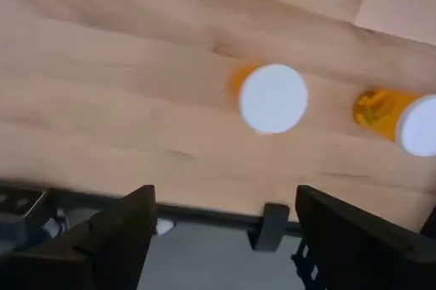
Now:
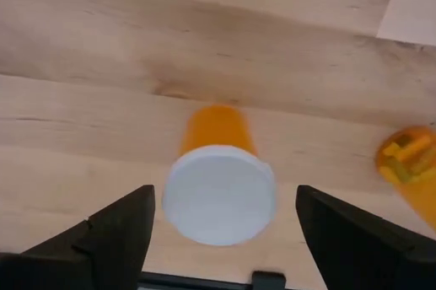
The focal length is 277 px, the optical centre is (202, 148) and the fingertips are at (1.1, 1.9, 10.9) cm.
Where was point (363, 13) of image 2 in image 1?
[343, 9]
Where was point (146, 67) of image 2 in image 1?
[209, 31]
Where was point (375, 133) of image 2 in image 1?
[353, 89]
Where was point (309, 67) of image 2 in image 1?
[312, 40]
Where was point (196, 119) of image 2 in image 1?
[238, 73]
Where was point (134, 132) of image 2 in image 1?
[193, 81]
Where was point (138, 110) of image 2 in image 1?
[199, 64]
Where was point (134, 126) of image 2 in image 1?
[194, 75]
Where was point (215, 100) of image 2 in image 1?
[252, 60]
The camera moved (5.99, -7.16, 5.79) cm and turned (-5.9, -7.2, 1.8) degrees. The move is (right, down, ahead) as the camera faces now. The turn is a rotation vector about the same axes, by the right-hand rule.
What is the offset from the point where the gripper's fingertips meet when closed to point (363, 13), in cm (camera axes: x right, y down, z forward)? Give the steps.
Match in image 1: (343, 9)
Lens distortion: small
Corrected for the turn = (343, 9) rotated by (5.9, 7.2, -1.8) degrees = (396, -48)
Parallax in y = -48 − 13 = -61 px
Pixels from centre = -48 − 148 = -196 px
Depth = (focal length × move down − pixels from centre × move ahead) ÷ parallax = (277 × (-7.16) − (-196) × 5.79) ÷ (-61) = (-1983.32 − (-1134.84)) ÷ (-61) = -848.48 ÷ (-61) = 13.9 cm
Right of the camera ≈ 8.2 cm
Down from the camera ≈ -6.9 cm
Offset = (right, down, depth) − fingertips = (8.2, -6.9, 13.9) − (1.1, 1.9, 10.9) = (7.1, -8.8, 3.0) cm
Between the fingers? no
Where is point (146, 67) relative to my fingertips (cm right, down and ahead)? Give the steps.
Match in image 1: (209, 31)
Lens distortion: small
Corrected for the turn = (209, 31) rotated by (5.9, 7.2, -1.8) degrees = (241, -7)
Parallax in x = 241 − 146 = 95 px
Pixels from centre = 241 − 202 = 39 px
Depth = (focal length × move right − pixels from centre × move ahead) ÷ parallax = (277 × 5.99 − 39 × 5.79) ÷ 95 = (1659.23 − 225.81) ÷ 95 = 1433.42 ÷ 95 = 15.1 cm
Right of the camera = (x − centre x) × depth ÷ focal length = (146 − 202) × 15.1 ÷ 277 = -3.1 cm
Down from the camera = (y − centre y) × depth ÷ focal length = (67 − 148) × 15.1 ÷ 277 = -4.4 cm
Offset = (right, down, depth) − fingertips = (-3.1, -4.4, 15.1) − (1.1, 1.9, 10.9) = (-4.2, -6.3, 4.2) cm
Between the fingers? no
